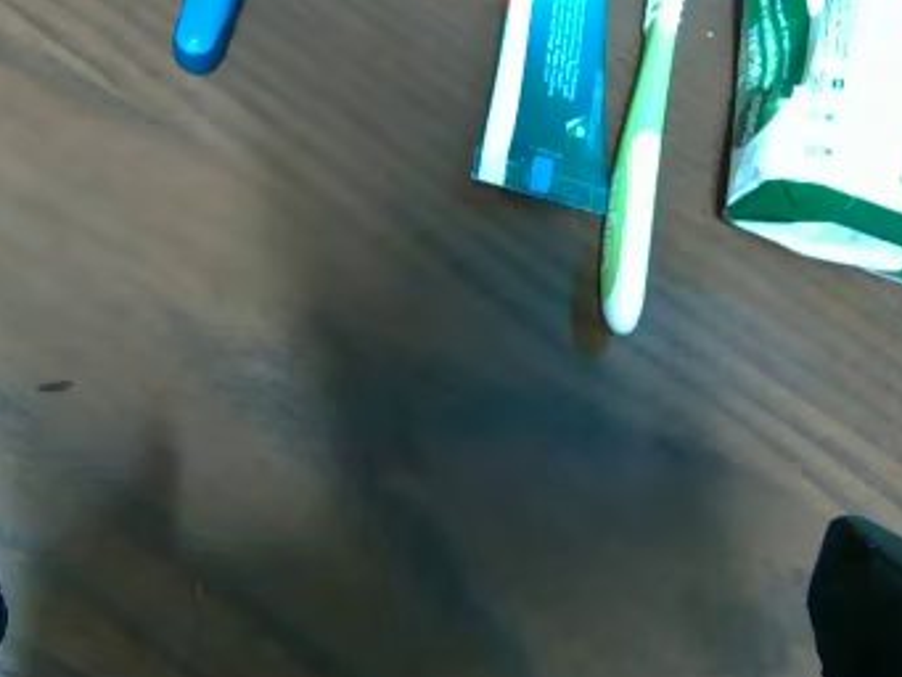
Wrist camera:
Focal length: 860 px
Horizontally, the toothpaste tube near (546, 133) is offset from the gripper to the right.
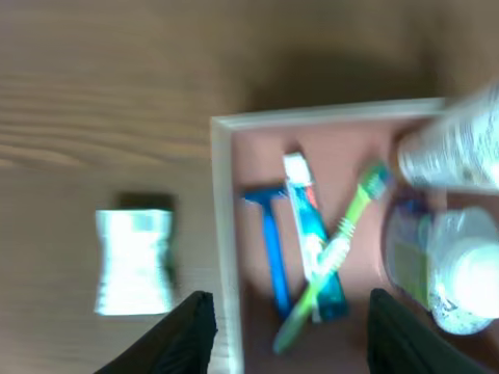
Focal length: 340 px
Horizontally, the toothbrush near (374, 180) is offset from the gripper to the right.
